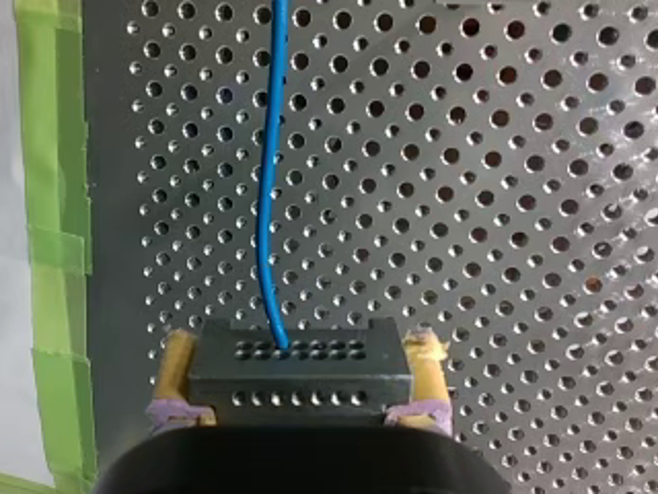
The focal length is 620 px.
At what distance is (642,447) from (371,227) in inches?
7.76

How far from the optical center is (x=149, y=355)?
0.396 meters

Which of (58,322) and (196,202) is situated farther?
(58,322)

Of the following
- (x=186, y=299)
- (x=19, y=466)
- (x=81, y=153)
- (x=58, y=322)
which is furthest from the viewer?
(x=19, y=466)

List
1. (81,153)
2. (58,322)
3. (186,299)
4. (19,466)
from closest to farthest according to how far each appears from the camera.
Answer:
(81,153)
(186,299)
(58,322)
(19,466)

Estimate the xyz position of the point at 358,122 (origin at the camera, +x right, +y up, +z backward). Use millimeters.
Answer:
(15, 63, -317)

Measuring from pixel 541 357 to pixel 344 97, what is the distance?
0.177 metres

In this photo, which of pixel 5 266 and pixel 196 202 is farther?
pixel 5 266

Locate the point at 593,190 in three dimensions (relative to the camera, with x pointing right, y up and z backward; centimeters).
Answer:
(12.9, 2.8, -31.4)

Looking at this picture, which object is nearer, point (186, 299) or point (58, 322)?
point (186, 299)

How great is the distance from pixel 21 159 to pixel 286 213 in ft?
0.538

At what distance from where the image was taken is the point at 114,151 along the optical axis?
1.138 feet

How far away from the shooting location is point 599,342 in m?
0.338

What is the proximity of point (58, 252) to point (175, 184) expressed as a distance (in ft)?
0.313

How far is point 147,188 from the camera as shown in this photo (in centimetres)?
35.2

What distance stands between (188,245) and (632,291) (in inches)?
9.50

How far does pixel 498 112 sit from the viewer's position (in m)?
0.306

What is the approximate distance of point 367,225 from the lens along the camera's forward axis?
1.114 feet

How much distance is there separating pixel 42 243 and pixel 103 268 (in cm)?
4.2

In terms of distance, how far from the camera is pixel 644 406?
0.346 metres

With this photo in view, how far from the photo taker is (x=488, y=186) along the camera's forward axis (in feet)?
1.041

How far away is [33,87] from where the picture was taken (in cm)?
34.2

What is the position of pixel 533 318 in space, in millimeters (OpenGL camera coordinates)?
(110, -38, -339)
